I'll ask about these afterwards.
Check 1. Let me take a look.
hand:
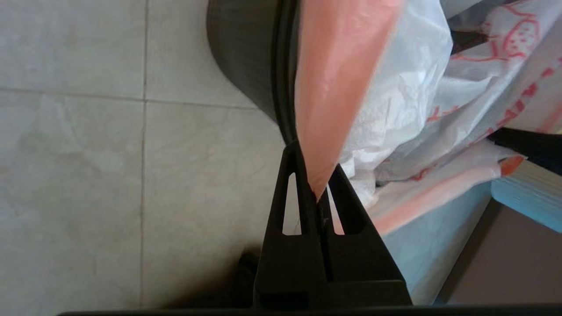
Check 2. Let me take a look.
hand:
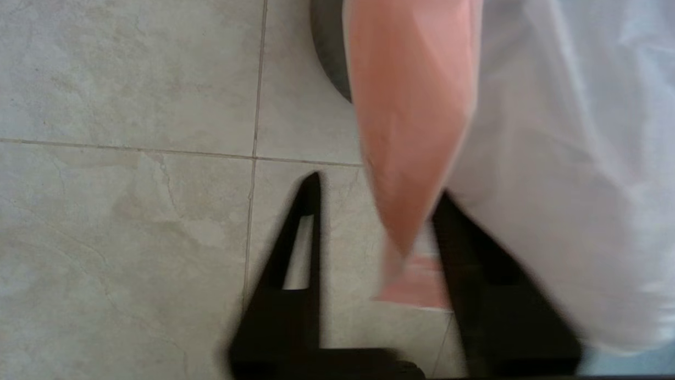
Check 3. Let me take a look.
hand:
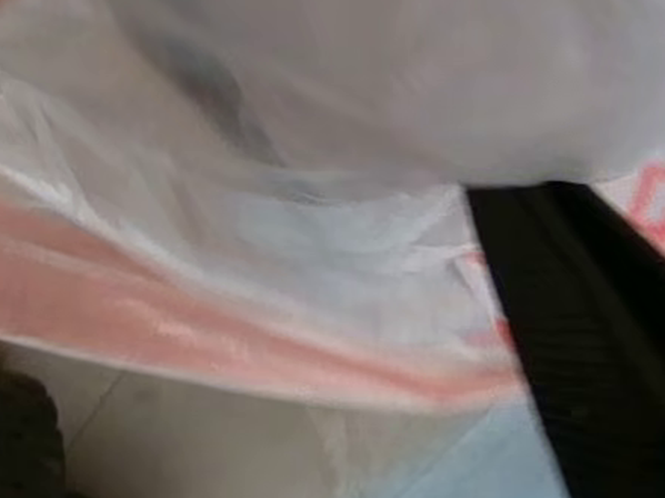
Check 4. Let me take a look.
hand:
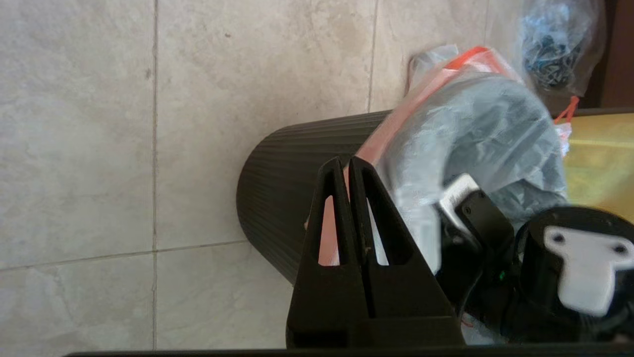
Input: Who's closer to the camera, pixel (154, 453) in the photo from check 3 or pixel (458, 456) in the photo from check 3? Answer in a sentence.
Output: Pixel (154, 453) in the photo from check 3 is closer to the camera.
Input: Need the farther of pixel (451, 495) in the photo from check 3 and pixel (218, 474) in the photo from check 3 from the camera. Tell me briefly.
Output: Pixel (451, 495) in the photo from check 3, I'd say.
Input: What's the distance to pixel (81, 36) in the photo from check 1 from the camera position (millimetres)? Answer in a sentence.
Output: It's roughly 329 mm from the lens.
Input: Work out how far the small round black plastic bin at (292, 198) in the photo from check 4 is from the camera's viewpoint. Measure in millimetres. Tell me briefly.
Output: Close to 286 mm.
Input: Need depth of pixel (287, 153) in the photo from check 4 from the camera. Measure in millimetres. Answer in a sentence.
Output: I'd estimate 325 mm.
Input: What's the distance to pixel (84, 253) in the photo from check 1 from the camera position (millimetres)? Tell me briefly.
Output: About 432 mm.
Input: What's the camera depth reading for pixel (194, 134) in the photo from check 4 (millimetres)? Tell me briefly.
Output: Maybe 381 mm.
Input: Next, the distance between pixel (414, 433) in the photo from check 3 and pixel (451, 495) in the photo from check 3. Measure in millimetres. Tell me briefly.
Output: About 118 mm, straight-line.
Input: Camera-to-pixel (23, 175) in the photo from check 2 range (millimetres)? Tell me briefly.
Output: 333 mm or so.
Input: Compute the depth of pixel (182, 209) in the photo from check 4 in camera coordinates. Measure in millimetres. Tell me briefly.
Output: About 382 mm from the camera.
